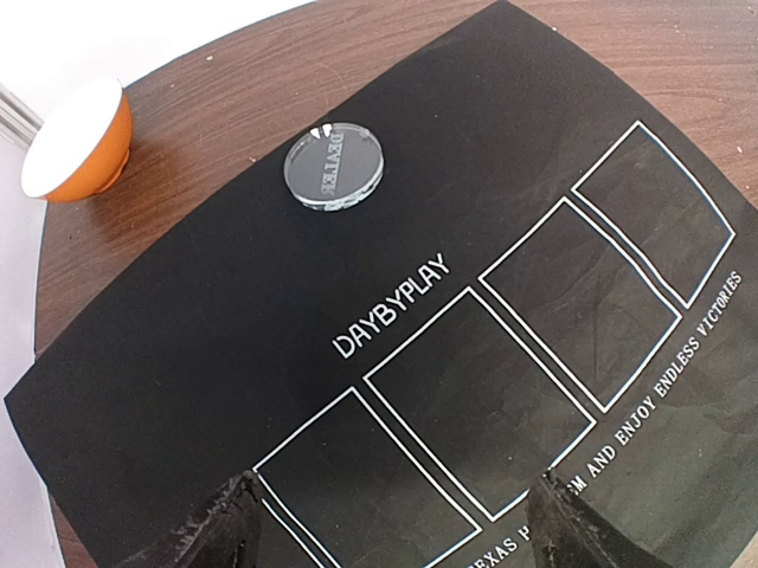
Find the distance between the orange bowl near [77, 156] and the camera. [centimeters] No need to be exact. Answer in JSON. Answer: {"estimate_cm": 22}
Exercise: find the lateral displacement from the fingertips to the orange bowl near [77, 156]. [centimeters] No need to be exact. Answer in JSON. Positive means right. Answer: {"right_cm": -23}
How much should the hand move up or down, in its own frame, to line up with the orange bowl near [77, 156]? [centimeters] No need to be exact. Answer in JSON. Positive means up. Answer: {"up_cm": 9}
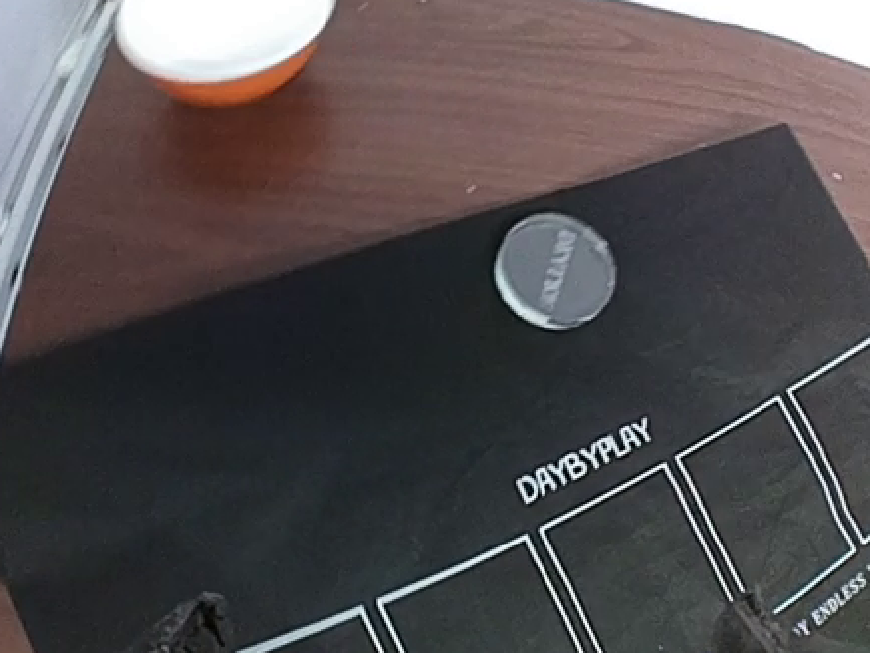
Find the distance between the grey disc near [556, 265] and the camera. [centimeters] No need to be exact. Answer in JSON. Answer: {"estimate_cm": 33}
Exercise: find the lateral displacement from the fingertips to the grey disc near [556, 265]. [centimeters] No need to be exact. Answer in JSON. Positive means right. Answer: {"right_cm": 4}
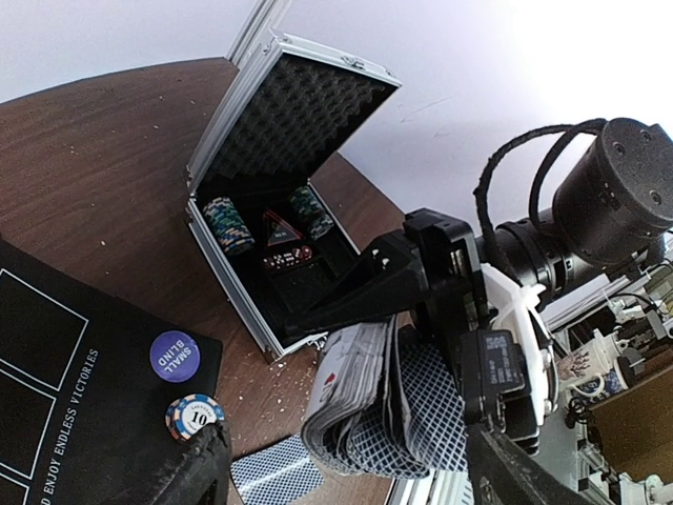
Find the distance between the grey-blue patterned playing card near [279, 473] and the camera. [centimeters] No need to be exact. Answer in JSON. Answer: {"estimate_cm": 29}
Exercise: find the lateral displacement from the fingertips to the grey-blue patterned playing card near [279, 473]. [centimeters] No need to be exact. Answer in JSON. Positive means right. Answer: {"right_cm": -7}
